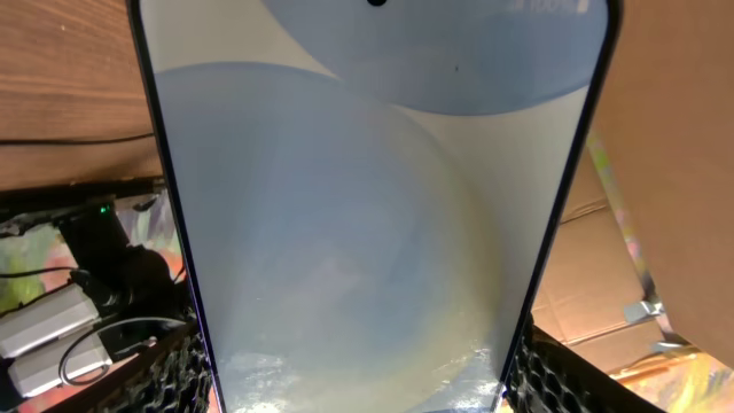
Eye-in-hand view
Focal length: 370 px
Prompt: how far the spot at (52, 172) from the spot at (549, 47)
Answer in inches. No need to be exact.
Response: In the real scene, the spot at (52, 172) and the spot at (549, 47) are separated by 19 in, point to point.

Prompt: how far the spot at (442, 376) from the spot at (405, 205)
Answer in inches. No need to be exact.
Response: In the real scene, the spot at (442, 376) and the spot at (405, 205) are separated by 2 in, point to point.

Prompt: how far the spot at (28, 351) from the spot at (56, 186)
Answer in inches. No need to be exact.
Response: In the real scene, the spot at (28, 351) and the spot at (56, 186) are separated by 9 in, point to point.

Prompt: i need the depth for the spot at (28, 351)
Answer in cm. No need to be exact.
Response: Seen from the camera, the spot at (28, 351) lies at a depth of 47 cm.

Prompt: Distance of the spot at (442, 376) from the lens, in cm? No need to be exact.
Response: Relative to the camera, the spot at (442, 376) sits at a depth of 9 cm.

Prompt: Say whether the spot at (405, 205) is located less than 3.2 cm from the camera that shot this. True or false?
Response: false

